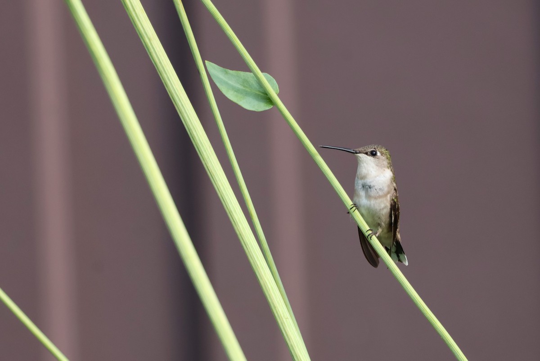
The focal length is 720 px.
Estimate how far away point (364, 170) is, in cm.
34.8
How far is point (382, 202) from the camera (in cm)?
33.8
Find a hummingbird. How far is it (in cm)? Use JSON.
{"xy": [376, 201], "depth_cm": 33.6}
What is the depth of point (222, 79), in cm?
17.8
